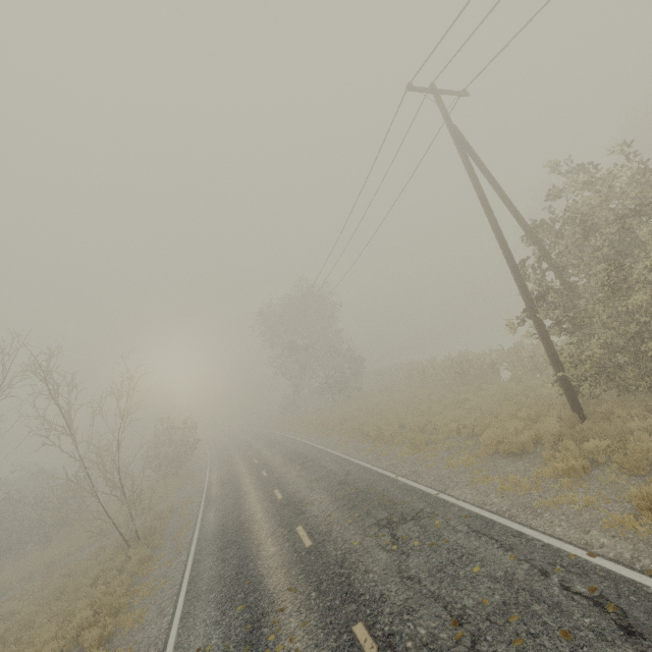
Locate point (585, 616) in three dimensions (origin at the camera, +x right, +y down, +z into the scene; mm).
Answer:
(3467, 3889, 4359)

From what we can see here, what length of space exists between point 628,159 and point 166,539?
908 inches

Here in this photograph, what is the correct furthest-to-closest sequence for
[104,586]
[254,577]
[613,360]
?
[104,586], [613,360], [254,577]

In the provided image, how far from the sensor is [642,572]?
4766mm

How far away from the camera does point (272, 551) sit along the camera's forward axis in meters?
9.45

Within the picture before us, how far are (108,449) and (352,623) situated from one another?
16105 mm

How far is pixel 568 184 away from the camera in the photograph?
1010cm

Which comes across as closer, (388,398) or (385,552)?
(385,552)

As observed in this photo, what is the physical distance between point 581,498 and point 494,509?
1.75 metres

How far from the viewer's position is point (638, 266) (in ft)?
27.1

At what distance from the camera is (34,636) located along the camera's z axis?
1015 cm

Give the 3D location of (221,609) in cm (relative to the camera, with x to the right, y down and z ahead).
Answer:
(-250, 678, 779)

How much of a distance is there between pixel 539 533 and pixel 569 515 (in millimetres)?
905

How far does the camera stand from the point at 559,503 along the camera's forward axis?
6965 millimetres

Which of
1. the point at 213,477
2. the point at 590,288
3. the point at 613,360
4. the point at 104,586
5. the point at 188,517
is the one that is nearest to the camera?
the point at 613,360

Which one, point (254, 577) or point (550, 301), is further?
point (550, 301)

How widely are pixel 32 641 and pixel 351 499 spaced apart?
1118 centimetres

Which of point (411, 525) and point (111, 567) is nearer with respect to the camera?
point (411, 525)

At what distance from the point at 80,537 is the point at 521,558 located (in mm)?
28245

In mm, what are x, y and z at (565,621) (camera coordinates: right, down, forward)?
(3225, 3979, 4383)

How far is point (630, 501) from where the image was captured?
20.6 ft

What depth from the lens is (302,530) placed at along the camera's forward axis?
997cm
